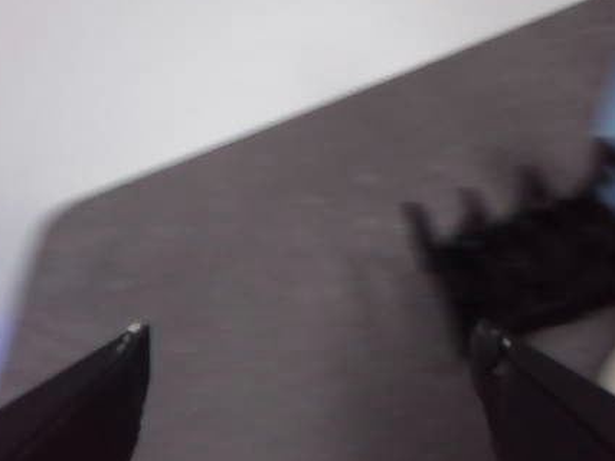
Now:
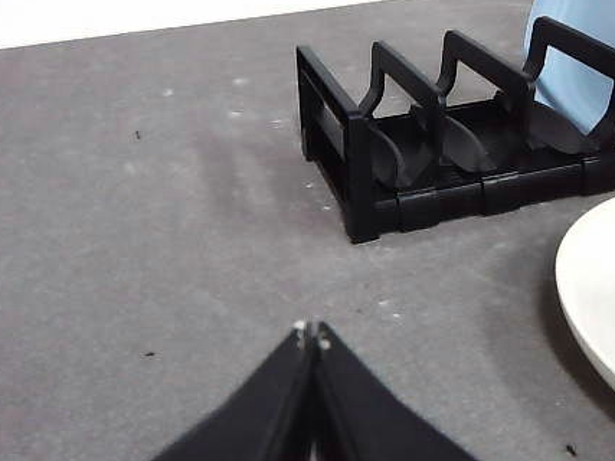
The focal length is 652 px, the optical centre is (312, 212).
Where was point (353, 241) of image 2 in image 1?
[459, 357]
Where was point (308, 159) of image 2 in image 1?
[423, 268]
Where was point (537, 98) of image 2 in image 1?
[606, 196]
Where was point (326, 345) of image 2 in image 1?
on the gripper
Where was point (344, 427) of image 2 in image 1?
on the gripper
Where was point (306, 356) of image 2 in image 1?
on the gripper
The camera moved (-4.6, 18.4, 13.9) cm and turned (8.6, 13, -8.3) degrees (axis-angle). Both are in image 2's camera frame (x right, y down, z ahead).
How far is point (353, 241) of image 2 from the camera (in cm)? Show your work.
Same point in image 1: (459, 357)
Lens distortion: small
Without the rotation = (459, 357) rotated by (-8.6, -13, 8.3) degrees = (282, 470)
Disparity in y = 470 - 241 = 229 px
Pixels from centre = 470 - 212 = 258 px
Depth = (focal length × move down - pixels from centre × move ahead) / disparity = (652 × 18.4 - 258 × 13.9) / 229 = (11996.8 - 3586.2) / 229 = 8410.6 / 229 = 36.7 cm
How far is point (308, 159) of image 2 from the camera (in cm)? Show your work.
Same point in image 1: (423, 268)
Lens distortion: small
Without the rotation = (423, 268) rotated by (-8.6, -13, 8.3) degrees = (259, 373)
Disparity in y = 373 - 159 = 214 px
Pixels from centre = 373 - 212 = 161 px
Depth = (focal length × move down - pixels from centre × move ahead) / disparity = (652 × 18.4 - 161 × 13.9) / 214 = (11996.8 - 2237.9) / 214 = 9758.9 / 214 = 45.6 cm
